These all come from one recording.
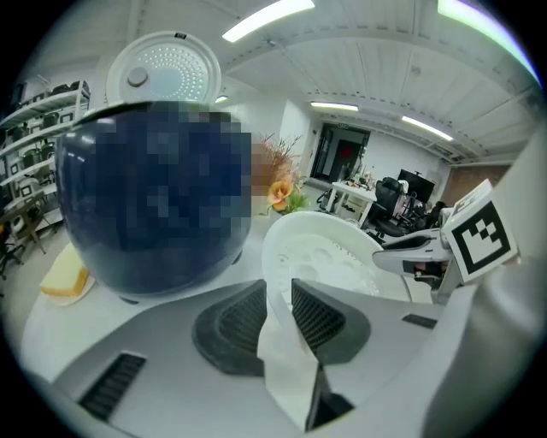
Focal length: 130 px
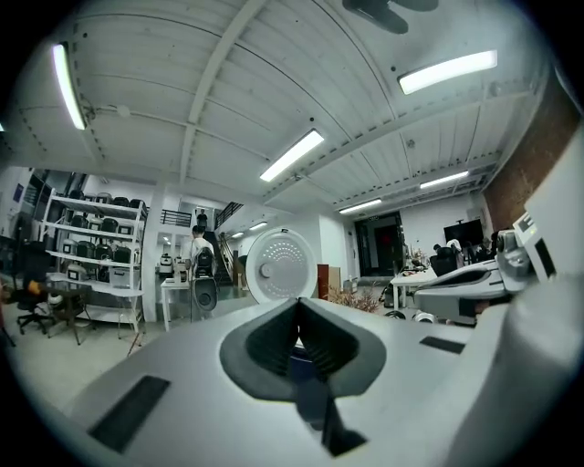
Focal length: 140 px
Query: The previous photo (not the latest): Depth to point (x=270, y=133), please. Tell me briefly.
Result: Maybe 3.0m.
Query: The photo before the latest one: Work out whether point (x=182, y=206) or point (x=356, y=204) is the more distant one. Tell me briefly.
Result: I'd go with point (x=356, y=204).
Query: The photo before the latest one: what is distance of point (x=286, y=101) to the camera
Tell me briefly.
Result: Depth: 2.5m.
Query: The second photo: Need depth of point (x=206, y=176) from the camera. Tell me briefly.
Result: Maybe 2.5m.
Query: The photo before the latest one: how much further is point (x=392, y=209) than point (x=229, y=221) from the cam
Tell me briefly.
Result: About 1.6m.
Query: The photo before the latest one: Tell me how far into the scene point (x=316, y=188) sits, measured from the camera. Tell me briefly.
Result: Looks like 4.7m.
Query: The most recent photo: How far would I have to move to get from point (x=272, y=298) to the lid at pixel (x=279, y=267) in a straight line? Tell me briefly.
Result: roughly 0.1m
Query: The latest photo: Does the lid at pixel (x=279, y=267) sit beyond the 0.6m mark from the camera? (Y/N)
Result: N.
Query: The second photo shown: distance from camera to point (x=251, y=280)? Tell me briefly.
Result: Around 0.3m.
